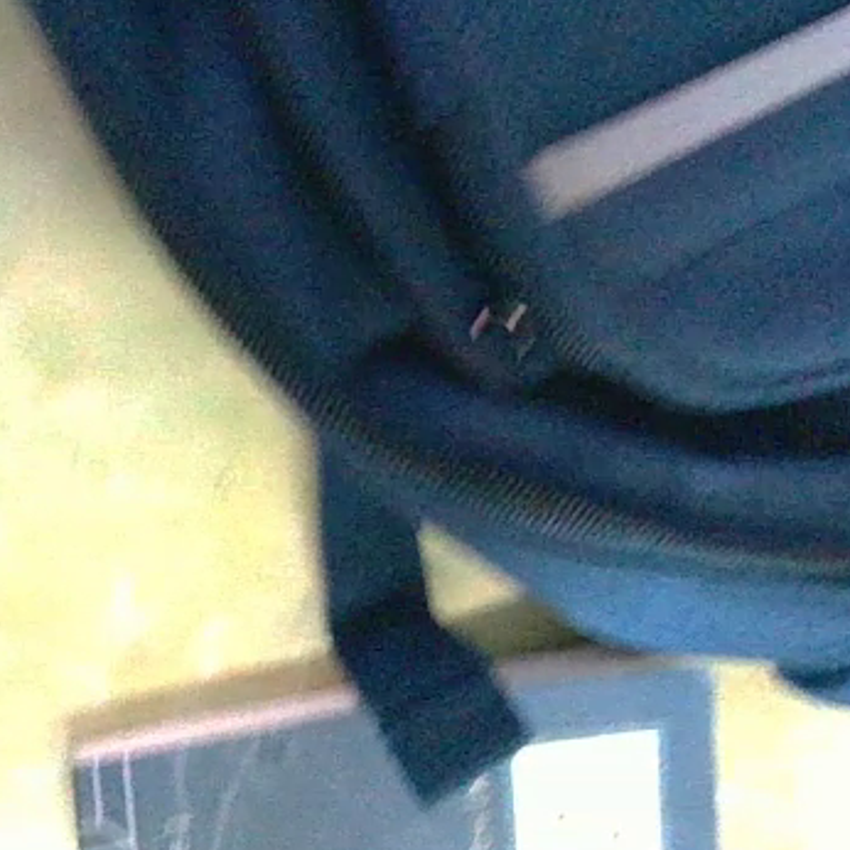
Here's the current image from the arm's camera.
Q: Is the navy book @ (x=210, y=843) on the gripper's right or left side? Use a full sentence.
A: Relative to my fingers, the navy book @ (x=210, y=843) is on my left.
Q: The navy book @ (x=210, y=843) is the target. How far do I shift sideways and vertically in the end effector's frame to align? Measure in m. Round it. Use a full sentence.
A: To center the navy book @ (x=210, y=843) on the tool axis, the gripper moves 0.03 m left and 0.10 m down.
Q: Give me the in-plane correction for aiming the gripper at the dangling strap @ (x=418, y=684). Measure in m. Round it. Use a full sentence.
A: Getting the TCP in line with the dangling strap @ (x=418, y=684) takes 0.01 m right and 0.07 m down.
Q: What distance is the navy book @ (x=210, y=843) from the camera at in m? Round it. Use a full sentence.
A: Seen from the camera, the navy book @ (x=210, y=843) lies at a depth of 0.19 m.
